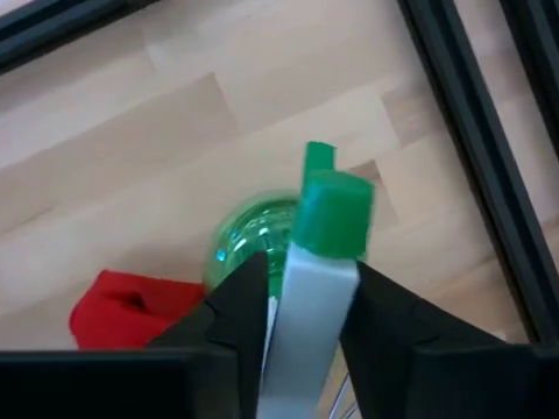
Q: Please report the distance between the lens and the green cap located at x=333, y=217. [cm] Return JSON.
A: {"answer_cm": 7.1}
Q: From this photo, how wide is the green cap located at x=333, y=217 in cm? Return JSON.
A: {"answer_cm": 1.3}
